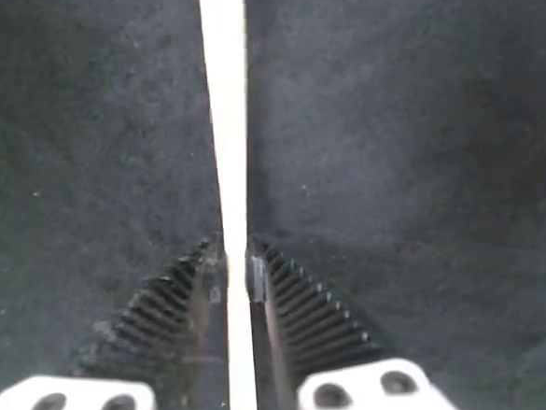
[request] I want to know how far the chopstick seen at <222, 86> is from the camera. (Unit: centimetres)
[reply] approx. 10.8 centimetres
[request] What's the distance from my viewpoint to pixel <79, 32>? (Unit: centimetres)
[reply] approx. 10.1 centimetres
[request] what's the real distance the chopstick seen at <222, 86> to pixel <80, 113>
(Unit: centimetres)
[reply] approx. 3.8 centimetres
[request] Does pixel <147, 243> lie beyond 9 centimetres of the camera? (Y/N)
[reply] Y
